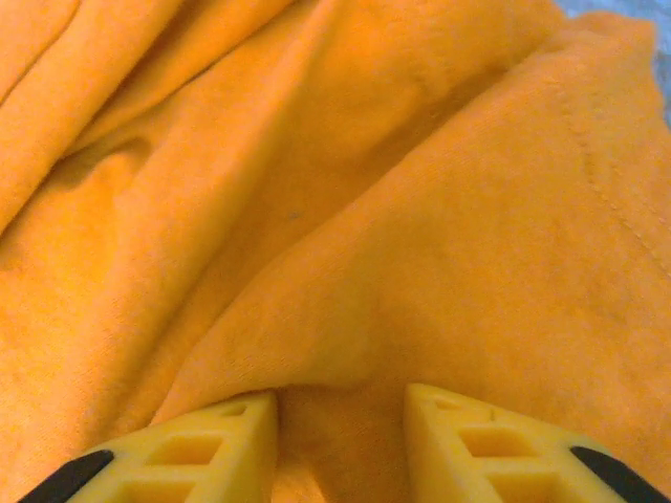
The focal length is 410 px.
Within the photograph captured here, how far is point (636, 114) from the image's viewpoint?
0.098 meters

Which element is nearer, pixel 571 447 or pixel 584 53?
pixel 571 447

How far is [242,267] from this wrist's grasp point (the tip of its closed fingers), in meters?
0.039

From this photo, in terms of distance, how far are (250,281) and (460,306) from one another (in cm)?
4.9

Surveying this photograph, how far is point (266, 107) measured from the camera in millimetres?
93

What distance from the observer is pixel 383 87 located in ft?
0.324

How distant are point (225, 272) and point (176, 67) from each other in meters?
0.050

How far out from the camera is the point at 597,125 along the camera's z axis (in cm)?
9.6

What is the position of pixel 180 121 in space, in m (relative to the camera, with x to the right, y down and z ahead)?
(-0.037, -0.031, 0.095)

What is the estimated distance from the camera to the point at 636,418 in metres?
0.090

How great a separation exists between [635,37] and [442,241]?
0.068 meters

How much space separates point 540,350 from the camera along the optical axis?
94 millimetres

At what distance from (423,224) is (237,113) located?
1.97 inches

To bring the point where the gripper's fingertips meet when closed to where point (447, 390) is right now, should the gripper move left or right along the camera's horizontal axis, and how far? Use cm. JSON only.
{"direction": "right", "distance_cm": 2.4}

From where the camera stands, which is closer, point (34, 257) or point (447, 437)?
point (447, 437)

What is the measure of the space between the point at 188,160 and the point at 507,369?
3.41 inches

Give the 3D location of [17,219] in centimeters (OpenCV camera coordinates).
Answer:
(-7.6, -0.8, 9.7)

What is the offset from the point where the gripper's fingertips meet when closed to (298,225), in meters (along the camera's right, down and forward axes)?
(-0.010, -0.042, 0.005)

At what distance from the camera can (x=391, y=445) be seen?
9.2 cm

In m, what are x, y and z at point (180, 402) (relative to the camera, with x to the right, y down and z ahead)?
(-0.031, 0.030, 0.081)

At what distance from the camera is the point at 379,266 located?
0.092 metres

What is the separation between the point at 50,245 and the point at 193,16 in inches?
2.52

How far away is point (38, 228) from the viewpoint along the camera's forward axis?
9.6 cm
